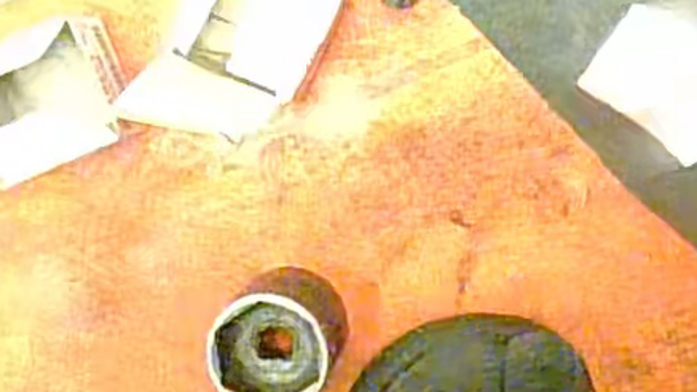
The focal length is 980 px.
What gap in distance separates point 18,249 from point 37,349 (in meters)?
0.05

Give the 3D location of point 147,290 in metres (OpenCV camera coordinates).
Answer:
(-0.094, 0.044, 0.468)

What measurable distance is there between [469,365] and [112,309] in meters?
0.17

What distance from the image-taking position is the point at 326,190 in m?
0.44

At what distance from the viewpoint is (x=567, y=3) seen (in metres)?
0.41

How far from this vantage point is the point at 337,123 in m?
0.43

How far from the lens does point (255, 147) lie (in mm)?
441

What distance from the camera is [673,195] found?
413mm

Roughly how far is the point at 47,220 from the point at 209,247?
0.08 metres

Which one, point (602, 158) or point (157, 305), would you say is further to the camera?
point (157, 305)

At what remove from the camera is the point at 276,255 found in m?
0.45

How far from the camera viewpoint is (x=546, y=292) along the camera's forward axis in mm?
432

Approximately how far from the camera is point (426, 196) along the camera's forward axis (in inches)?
17.05

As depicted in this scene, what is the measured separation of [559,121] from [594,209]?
41 mm

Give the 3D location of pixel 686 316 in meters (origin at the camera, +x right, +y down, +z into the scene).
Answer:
(0.148, 0.053, 0.423)

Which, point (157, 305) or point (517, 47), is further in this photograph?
point (157, 305)

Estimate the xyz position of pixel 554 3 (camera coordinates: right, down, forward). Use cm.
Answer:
(8.8, -8.2, 41.2)

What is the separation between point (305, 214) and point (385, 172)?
0.04m

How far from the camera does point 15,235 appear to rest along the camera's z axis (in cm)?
46.5

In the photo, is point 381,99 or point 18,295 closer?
point 381,99

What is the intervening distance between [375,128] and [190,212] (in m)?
0.10
